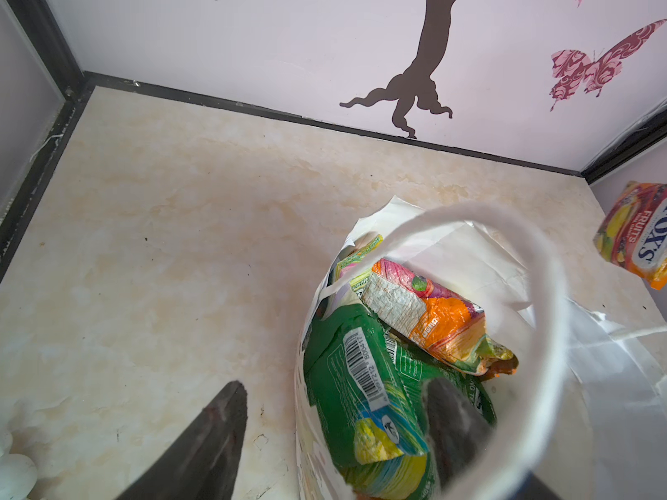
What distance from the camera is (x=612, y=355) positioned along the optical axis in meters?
0.186

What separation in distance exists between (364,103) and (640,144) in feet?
2.216

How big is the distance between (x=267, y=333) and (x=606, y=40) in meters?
0.755

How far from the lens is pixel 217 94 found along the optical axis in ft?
1.723

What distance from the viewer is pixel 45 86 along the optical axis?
0.434 metres

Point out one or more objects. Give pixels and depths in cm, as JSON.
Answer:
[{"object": "green packet", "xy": [354, 380], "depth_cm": 15.3}]

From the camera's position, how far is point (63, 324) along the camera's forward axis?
1.029 ft

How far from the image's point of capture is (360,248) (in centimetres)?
17.1

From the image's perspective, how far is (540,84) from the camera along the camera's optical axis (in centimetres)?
56.5

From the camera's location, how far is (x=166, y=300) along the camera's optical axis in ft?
1.151

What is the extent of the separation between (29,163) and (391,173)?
0.581 m

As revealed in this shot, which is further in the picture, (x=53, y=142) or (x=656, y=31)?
(x=656, y=31)

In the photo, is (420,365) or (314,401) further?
(420,365)

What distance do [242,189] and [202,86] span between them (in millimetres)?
225

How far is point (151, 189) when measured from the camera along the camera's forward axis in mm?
406

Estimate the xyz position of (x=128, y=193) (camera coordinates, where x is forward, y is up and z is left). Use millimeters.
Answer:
(395, 76, 291)

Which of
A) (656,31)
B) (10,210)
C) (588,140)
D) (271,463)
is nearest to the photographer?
(271,463)

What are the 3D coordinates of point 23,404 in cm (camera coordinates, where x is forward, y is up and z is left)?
(28.0, -14.2, 30.5)
